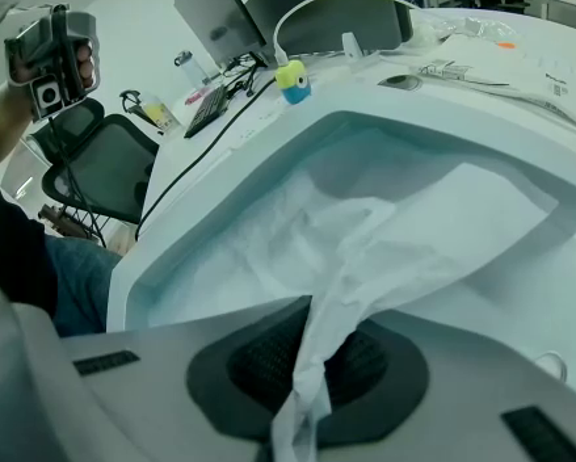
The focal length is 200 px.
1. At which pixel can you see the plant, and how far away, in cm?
not in view
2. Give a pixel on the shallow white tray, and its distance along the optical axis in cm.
197,218, 14.7 cm
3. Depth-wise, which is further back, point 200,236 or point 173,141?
point 173,141
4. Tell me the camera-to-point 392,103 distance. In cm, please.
10.8
